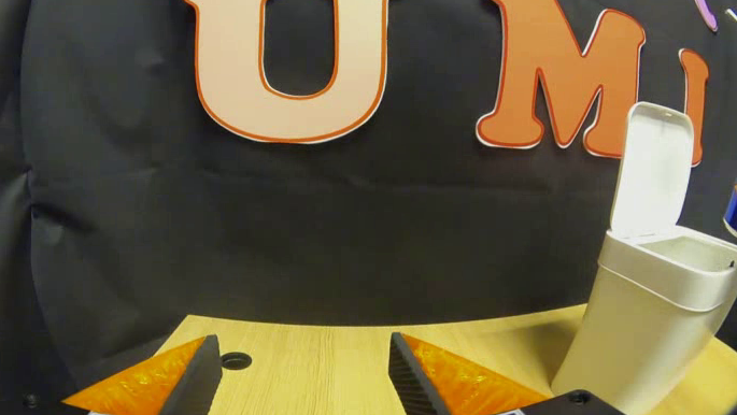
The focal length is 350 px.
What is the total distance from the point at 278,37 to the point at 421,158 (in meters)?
0.281

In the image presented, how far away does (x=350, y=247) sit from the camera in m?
0.540

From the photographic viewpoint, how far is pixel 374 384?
1.518ft

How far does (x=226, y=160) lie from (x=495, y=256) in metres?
0.478

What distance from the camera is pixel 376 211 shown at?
51.7cm

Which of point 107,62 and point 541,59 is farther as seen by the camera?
point 541,59

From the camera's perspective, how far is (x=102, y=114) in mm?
370

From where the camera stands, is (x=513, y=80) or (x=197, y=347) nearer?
(x=197, y=347)

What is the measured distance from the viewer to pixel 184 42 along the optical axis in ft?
1.310

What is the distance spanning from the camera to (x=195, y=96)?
0.429 meters

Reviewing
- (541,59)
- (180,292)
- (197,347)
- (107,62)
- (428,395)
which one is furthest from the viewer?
(180,292)

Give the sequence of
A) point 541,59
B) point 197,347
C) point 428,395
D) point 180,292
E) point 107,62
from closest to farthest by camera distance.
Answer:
point 428,395
point 197,347
point 107,62
point 541,59
point 180,292

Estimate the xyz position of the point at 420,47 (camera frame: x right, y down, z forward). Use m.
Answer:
(0.080, -0.248, 0.429)

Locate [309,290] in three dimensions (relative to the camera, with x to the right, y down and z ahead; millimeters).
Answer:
(-98, 164, 570)

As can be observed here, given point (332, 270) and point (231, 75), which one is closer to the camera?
point (231, 75)

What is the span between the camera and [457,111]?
46.8 centimetres

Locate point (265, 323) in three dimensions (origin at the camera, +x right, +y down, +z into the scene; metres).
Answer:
(-0.187, 0.251, 0.595)

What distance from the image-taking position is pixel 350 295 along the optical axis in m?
0.579

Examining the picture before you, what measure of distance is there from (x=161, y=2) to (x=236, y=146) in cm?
30.0

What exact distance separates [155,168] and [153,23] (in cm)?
26.7

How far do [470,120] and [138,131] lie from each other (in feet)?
1.634

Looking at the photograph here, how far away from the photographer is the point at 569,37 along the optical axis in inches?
17.03

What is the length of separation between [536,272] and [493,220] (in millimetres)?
180
